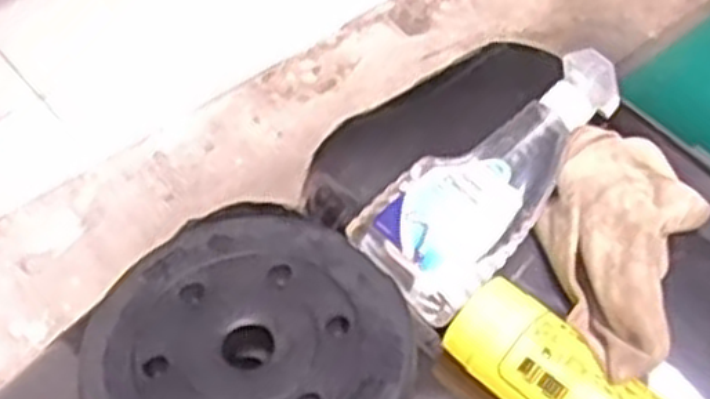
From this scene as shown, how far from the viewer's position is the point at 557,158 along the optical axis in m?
0.73

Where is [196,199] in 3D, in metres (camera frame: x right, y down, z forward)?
(-0.220, 0.001, 1.496)

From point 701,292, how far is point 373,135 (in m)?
0.30

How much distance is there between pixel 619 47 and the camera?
168.4 centimetres

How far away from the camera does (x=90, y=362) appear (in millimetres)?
589

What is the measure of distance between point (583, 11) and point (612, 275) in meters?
1.13

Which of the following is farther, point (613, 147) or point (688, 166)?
point (688, 166)

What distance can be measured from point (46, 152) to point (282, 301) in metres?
1.54

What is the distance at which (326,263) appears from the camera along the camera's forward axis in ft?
2.06

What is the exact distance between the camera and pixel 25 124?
202.6cm

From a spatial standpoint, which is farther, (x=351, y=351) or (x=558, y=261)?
(x=558, y=261)

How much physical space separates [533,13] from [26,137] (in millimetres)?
977

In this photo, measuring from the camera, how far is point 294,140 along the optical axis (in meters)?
1.55

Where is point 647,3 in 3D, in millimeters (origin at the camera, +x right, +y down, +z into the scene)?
(488, -328, 1717)

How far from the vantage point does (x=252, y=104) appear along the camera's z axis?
62.15 inches

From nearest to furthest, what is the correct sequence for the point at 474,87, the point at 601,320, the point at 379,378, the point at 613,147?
the point at 379,378
the point at 601,320
the point at 613,147
the point at 474,87

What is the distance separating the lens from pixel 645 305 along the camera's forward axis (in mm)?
636

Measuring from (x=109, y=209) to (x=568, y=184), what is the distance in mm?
920

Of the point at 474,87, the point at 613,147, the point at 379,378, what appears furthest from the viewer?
the point at 474,87

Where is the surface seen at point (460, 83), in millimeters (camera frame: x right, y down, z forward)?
(83, -90, 814)

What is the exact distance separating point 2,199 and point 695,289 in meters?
1.48

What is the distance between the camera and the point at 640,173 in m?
0.72

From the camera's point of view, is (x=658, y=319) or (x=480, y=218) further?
(x=480, y=218)
